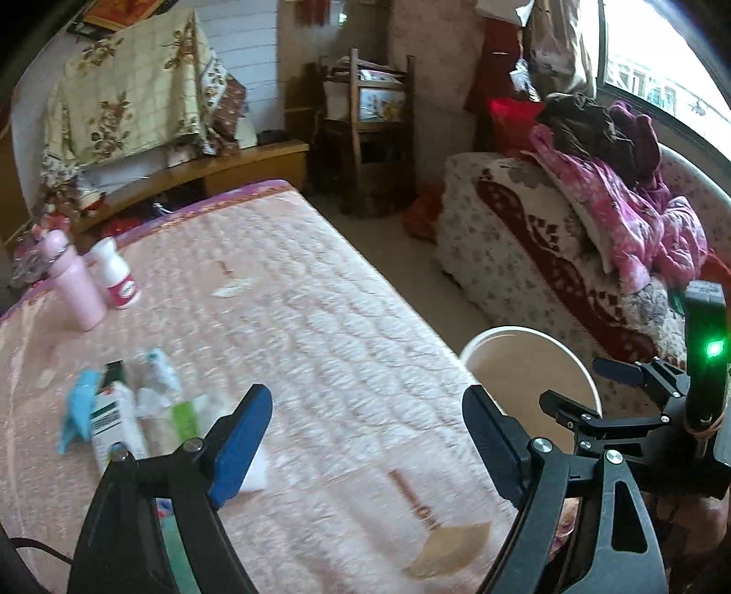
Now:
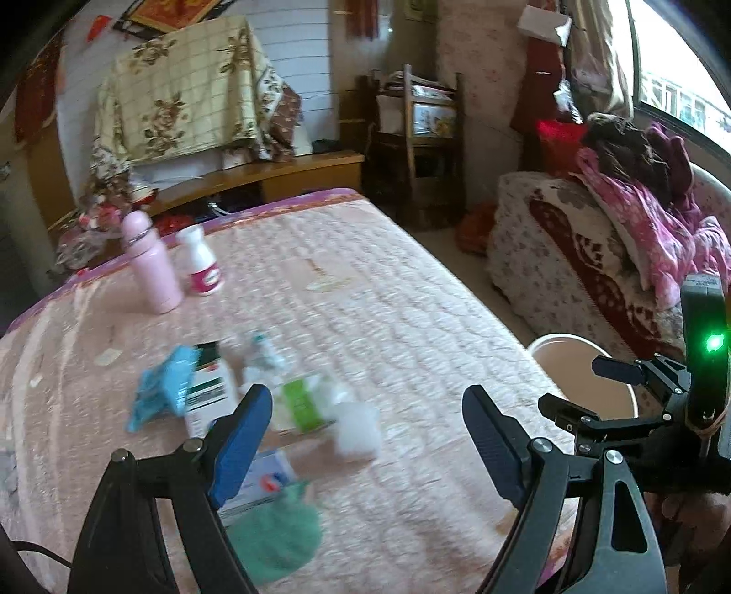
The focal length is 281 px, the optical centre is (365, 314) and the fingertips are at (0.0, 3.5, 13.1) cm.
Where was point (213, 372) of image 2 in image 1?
[110, 395]
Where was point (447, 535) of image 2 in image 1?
[343, 577]
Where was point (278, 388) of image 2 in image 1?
[168, 410]
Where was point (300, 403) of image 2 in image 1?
[188, 427]
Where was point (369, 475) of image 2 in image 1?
[257, 506]
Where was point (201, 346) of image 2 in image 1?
[109, 365]
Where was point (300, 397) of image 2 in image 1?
[189, 420]
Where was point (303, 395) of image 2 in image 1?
[191, 418]
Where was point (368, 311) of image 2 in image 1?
[271, 317]
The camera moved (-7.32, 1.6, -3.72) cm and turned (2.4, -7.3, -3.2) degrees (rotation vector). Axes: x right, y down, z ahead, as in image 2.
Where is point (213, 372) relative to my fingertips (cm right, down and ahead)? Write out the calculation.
Match in image 1: (110, 395)
Lens distortion: too large to triangulate
Estimated depth ≈ 23.5 cm
Right of the camera ≈ -14.5 cm
Down from the camera ≈ 5.5 cm
Offset = (right, down, depth) − fingertips = (-14.5, 5.5, 23.5) − (0.0, 3.5, 13.1) = (-14.5, 2.0, 10.4) cm
Between the fingers? no
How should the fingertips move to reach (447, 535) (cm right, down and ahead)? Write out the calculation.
Match in image 1: (343, 577)
Lens distortion: too large to triangulate
Estimated depth ≈ 16.5 cm
Right of the camera ≈ 6.6 cm
Down from the camera ≈ 17.7 cm
Offset = (right, down, depth) − fingertips = (6.6, 17.7, 16.5) − (0.0, 3.5, 13.1) = (6.6, 14.2, 3.4) cm
Between the fingers? no
